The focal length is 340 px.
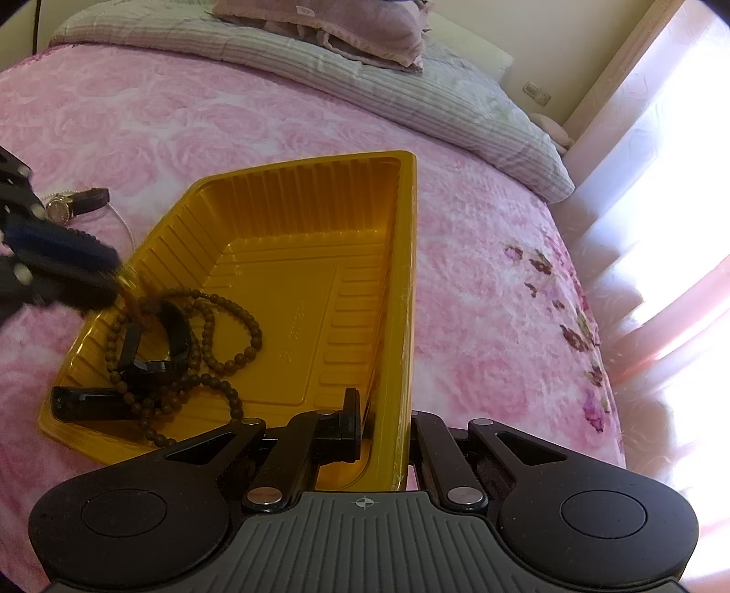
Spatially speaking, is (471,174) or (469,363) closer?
(469,363)

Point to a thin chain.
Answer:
[122, 224]

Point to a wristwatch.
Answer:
[75,205]

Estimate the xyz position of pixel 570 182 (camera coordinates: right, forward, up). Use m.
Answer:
(0.510, 0.686, 0.328)

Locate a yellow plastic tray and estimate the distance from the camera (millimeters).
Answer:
[319, 255], 261 millimeters

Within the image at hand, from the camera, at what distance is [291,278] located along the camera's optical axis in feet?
0.82

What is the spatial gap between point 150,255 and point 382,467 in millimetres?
226

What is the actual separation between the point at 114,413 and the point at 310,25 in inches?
29.14

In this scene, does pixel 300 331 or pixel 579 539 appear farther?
pixel 300 331

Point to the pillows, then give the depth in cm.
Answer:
(365, 32), 52.3 cm

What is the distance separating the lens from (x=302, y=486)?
0.203ft

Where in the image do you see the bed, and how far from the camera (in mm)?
(256, 136), 424 mm

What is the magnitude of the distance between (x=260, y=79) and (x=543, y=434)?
75.4cm

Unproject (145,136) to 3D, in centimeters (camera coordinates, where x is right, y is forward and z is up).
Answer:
(-29.4, 34.0, 24.0)

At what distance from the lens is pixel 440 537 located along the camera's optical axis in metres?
0.04

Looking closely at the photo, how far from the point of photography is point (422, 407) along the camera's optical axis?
276 millimetres

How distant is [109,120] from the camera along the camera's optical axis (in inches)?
12.93

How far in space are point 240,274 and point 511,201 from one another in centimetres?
56.6

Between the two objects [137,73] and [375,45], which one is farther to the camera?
[375,45]

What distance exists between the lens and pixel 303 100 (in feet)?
1.78

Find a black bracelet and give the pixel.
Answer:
[175,337]

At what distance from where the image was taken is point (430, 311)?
1.141 feet

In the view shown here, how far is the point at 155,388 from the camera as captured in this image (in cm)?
17.6
